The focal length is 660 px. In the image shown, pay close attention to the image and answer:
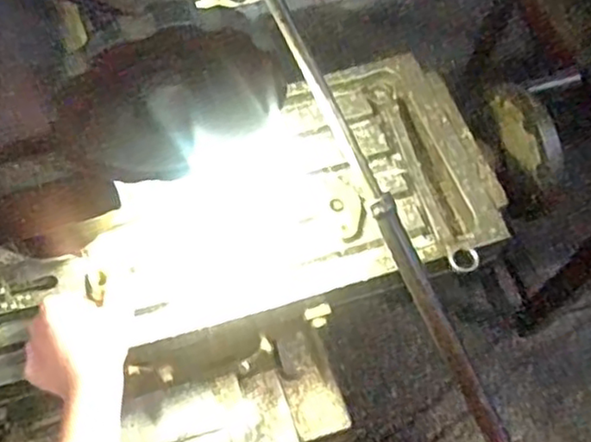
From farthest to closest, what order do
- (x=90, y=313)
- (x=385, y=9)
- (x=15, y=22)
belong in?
(x=385, y=9) > (x=90, y=313) > (x=15, y=22)

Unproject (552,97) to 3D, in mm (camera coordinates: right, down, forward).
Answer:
(416, -202, 1110)

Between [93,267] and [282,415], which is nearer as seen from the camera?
[93,267]

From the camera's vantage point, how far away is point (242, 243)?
655 millimetres

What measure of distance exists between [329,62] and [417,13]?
29.0 centimetres

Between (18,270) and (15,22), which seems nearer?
(15,22)

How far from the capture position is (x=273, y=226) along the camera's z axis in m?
0.660

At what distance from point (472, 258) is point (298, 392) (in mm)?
303

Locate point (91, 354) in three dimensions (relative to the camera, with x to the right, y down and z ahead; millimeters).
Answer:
(-160, 105, 512)

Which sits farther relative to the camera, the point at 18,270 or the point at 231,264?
the point at 231,264

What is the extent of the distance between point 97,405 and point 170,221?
21.6 cm

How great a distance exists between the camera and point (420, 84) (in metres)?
0.724

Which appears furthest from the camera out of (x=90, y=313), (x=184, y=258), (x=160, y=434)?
(x=160, y=434)

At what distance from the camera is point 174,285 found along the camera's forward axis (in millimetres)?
638

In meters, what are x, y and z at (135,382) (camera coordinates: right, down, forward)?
(-0.180, 0.181, 0.733)

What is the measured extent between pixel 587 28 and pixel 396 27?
3.243 feet

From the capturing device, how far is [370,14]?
1.938 meters

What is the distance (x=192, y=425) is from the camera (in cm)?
72.4

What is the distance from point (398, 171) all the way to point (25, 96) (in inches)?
16.52

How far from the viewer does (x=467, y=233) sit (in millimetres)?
655

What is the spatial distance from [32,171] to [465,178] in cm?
45.3

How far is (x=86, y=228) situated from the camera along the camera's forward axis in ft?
1.562

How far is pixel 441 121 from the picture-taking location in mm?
705
